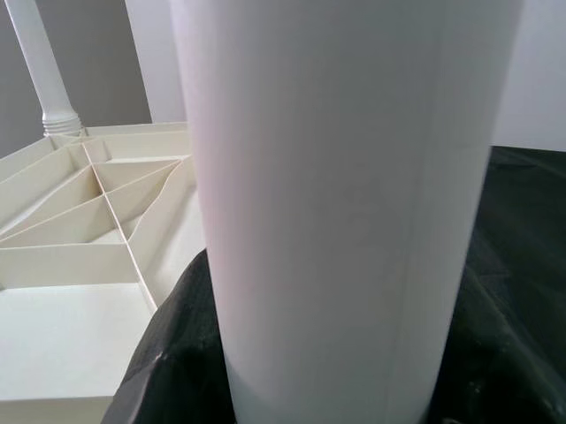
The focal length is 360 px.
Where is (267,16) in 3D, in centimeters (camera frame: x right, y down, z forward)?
(-0.2, -2.1, 4.0)

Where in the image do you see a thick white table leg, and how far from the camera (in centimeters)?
(345, 203), 4.9 centimeters

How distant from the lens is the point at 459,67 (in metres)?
0.04

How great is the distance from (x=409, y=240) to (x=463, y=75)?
0.02 m

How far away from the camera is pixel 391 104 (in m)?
0.04

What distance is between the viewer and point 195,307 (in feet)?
0.21

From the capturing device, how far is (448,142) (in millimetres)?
47

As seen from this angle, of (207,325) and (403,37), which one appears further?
(207,325)

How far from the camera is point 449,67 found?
0.04 metres

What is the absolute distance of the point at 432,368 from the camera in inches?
2.29

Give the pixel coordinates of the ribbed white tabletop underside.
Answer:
[88,247]

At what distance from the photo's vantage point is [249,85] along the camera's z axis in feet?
0.14

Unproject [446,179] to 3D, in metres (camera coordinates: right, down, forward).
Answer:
(0.022, -0.004, 0.049)

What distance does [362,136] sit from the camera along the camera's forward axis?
1.78 inches

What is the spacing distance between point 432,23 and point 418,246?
3.0 cm

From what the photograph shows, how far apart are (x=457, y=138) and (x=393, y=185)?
0.01 m
